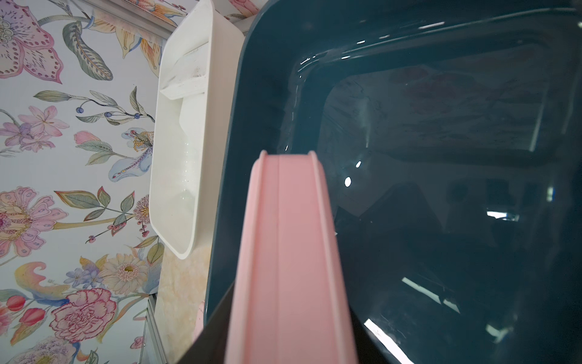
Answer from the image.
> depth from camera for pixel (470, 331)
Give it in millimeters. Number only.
124
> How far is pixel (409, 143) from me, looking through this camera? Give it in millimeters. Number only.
153
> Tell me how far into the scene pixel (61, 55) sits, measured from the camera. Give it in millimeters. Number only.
408
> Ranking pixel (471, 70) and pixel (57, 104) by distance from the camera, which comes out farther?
pixel (57, 104)
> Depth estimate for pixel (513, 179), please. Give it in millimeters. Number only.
115
